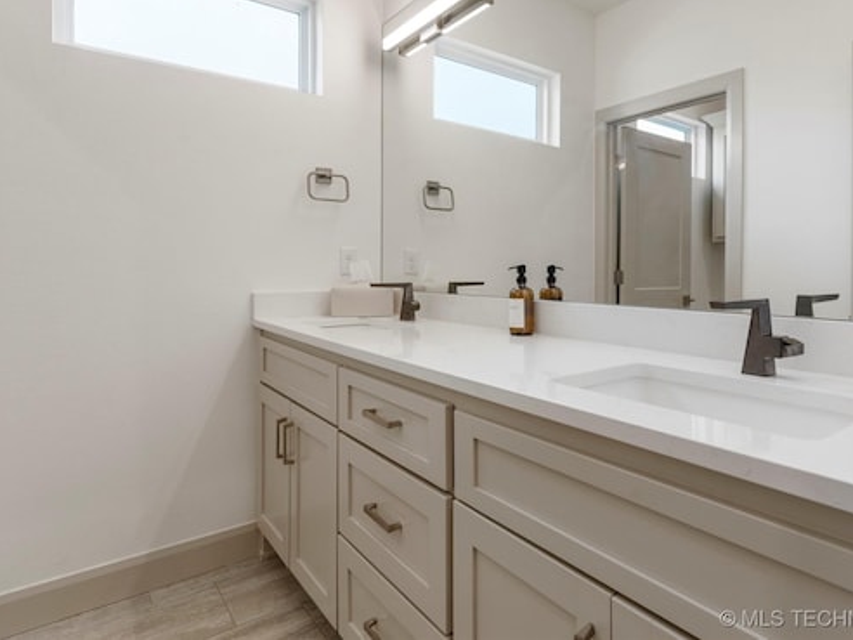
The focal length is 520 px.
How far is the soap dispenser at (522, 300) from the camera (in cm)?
156.1
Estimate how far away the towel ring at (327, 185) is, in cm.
209.3
